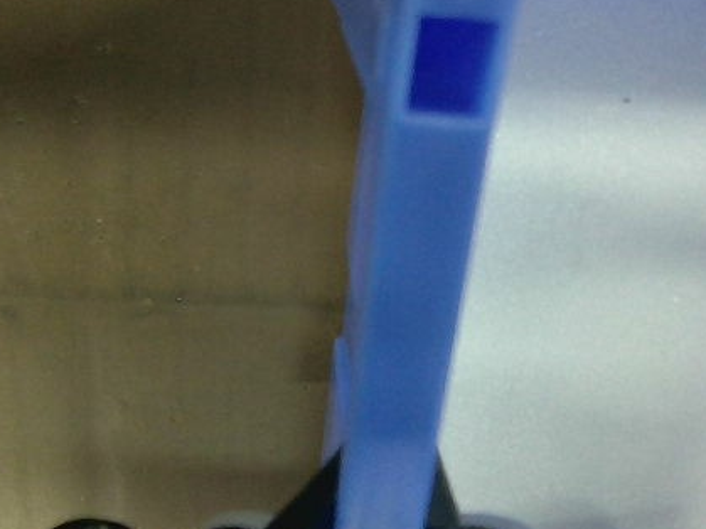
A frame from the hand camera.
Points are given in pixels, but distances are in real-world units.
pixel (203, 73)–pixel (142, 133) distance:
2.8 centimetres
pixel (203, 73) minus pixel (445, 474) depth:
10.7 centimetres
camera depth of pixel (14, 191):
25.0 centimetres
